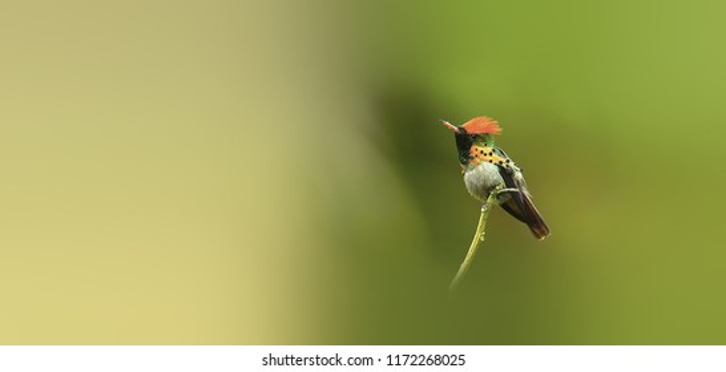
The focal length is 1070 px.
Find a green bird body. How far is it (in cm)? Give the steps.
Position in the image: (495, 172)
Edge pixels: (446, 121), (543, 238)
Span in the image = √((543 - 446)² + (238 - 121)²) = 152 px
Actual span ≈ 6.4 cm
Depth = focal length × actual span / span in the image = 1070 × 6.4 / 152 = 45.1 cm
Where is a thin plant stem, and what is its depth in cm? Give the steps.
Position in the image: (475, 241)
Edge pixels: (452, 291), (496, 190)
Span in the image = √((496 - 452)² + (291 - 190)²) = 110 px
Actual span ≈ 4.6 cm
Depth = focal length × actual span / span in the image = 1070 × 4.6 / 110 = 44.7 cm
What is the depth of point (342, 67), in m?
0.461
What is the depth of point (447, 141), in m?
0.455
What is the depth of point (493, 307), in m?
0.449
